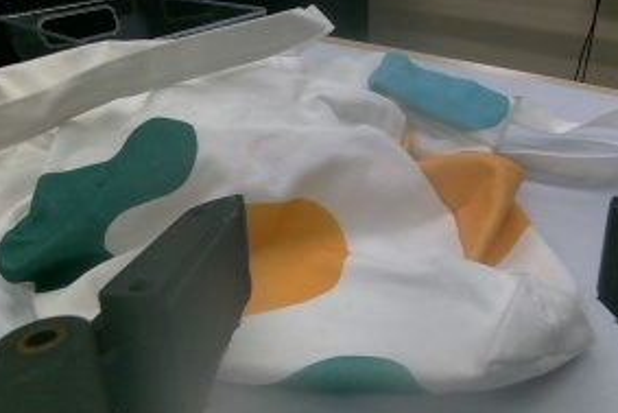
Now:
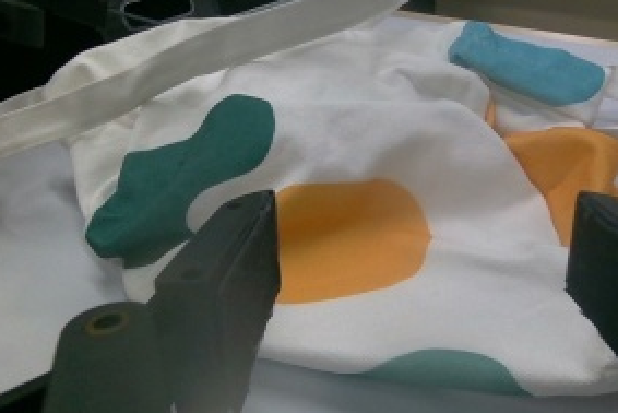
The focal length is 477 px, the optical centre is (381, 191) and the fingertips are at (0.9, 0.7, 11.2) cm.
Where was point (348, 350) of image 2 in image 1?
[264, 362]
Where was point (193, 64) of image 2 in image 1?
[115, 86]
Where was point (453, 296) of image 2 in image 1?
[363, 306]
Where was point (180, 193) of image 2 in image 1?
[98, 214]
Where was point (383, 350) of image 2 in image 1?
[297, 360]
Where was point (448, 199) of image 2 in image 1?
[365, 218]
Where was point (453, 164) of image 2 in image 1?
[370, 185]
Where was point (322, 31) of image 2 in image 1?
[247, 58]
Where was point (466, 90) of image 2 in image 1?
[384, 116]
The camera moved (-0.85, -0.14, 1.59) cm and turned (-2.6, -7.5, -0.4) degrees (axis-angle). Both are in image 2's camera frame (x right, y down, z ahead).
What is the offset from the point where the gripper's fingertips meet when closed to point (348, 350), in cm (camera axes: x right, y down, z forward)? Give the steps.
Match in image 1: (264, 362)
Lens distortion: small
Without the rotation = (264, 362) rotated by (2.6, 7.5, 0.4) degrees = (329, 334)
Disparity in x = 329 - 348 = -19 px
Pixels from centre = 329 - 381 = -52 px
Depth = (focal length * move right - pixels from centre * move ahead) / disparity = (477 * (-0.85) - (-52) * 1.59) / (-19) = (-405.45 - (-82.68)) / (-19) = -322.77 / (-19) = 17.0 cm
Right of the camera = (x - centre x) * depth / focal length = (348 - 381) * 17.0 / 477 = -1.2 cm
Down from the camera = (y - centre y) * depth / focal length = (350 - 191) * 17.0 / 477 = 5.7 cm
From the fingertips = (right, down, depth) - fingertips = (-1.2, 5.7, 17.0) - (0.9, 0.7, 11.2) = (-2.1, 5.0, 5.8) cm
Would closing now pinch that exact spot? no
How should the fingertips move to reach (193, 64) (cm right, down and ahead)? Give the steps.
Match in image 1: (115, 86)
Lens distortion: small
Without the rotation = (115, 86) rotated by (2.6, 7.5, 0.4) degrees = (190, 69)
Disparity in y = 69 - 64 = 5 px, too small to triangulate
Depth by eye ~ 27.9 cm
Right of the camera = (x - centre x) * depth / focal length = (193 - 381) * 27.9 / 477 = -11.0 cm
Down from the camera = (y - centre y) * depth / focal length = (64 - 191) * 27.9 / 477 = -7.4 cm
From the fingertips = (right, down, depth) - fingertips = (-11.0, -7.4, 27.9) - (0.9, 0.7, 11.2) = (-11.9, -8.1, 16.7) cm
Would closing now pinch that exact spot? no
